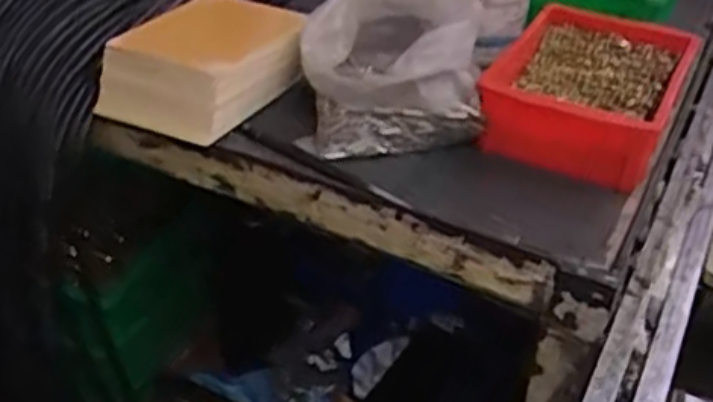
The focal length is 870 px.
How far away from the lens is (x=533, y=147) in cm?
63.7

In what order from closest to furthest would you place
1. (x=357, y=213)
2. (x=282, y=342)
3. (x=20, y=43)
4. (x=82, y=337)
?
(x=357, y=213) < (x=20, y=43) < (x=82, y=337) < (x=282, y=342)

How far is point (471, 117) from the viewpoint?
0.633 m

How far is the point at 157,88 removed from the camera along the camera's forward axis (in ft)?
2.029

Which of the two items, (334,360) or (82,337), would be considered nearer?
(82,337)

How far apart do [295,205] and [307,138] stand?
58 millimetres

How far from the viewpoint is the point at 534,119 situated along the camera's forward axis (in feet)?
2.029

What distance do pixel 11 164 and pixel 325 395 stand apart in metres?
0.403

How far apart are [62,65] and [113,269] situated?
309 mm

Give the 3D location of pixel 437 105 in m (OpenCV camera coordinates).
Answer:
(0.058, -0.068, 0.625)

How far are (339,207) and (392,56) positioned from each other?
16.6 cm

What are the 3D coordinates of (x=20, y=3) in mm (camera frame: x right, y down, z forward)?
(-270, -158, 697)

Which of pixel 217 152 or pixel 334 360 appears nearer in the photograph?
pixel 217 152

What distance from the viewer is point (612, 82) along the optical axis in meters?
0.704

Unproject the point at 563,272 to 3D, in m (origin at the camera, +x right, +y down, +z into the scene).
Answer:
(0.128, 0.044, 0.540)

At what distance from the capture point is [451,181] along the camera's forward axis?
63.0 centimetres

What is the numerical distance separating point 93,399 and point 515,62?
0.489 meters

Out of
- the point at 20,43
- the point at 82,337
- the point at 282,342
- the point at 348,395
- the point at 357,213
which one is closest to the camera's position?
the point at 357,213

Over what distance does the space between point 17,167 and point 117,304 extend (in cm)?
28.6

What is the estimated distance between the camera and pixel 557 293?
549mm

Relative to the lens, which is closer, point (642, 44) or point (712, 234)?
point (712, 234)

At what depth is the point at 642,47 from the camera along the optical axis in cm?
70.9

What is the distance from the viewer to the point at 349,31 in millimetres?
696
